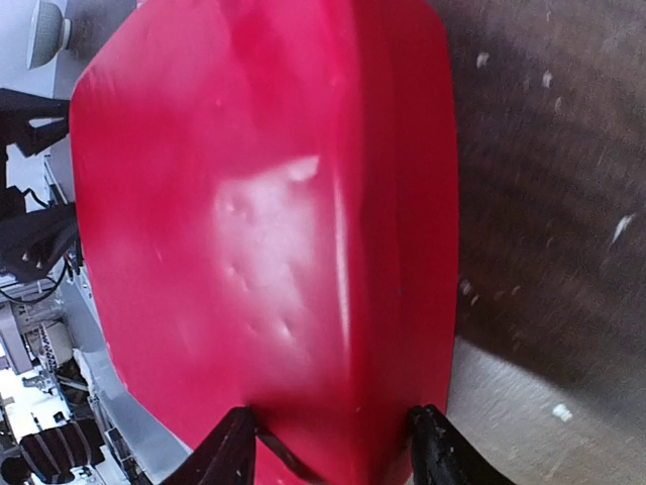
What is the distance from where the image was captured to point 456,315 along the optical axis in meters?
0.114

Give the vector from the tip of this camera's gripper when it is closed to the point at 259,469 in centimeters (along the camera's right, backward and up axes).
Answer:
(-2.5, -0.4, -2.2)

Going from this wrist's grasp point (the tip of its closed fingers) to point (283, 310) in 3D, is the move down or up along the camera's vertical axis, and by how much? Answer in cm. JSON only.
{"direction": "up", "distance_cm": 4.0}

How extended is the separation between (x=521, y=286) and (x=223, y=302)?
0.297 ft

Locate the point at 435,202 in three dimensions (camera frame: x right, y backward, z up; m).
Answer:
(0.026, -0.081, 0.009)

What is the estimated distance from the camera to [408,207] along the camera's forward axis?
2.80 inches

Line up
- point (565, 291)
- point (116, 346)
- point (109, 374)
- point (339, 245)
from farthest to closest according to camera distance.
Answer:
1. point (109, 374)
2. point (116, 346)
3. point (565, 291)
4. point (339, 245)

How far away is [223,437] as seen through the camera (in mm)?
73

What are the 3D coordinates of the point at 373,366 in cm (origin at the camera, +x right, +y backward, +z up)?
(0.9, -6.6, -2.5)

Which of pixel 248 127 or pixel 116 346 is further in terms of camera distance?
pixel 116 346

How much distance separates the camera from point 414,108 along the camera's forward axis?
7.0cm

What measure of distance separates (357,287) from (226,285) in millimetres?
36

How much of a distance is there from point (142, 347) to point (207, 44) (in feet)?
0.406

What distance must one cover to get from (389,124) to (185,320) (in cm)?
8.2

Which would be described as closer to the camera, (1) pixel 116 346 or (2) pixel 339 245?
(2) pixel 339 245

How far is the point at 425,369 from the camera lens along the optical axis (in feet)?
0.281

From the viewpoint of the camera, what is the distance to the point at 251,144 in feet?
0.226

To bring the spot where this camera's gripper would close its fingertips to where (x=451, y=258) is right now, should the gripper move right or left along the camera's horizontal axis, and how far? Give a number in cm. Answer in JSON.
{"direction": "right", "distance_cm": 3.3}

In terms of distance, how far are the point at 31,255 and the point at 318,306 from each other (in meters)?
0.201

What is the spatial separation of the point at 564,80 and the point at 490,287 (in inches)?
2.79

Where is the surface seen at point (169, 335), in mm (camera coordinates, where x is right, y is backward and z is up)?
(-57, -110, -34)

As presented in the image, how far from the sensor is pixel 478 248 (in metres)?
0.105

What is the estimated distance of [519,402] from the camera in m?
0.104

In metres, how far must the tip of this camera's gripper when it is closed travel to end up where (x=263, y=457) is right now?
0.026

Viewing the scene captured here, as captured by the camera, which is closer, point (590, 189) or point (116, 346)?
point (590, 189)

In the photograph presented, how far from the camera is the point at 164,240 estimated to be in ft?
0.323

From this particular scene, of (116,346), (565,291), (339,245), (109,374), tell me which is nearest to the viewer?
(339,245)
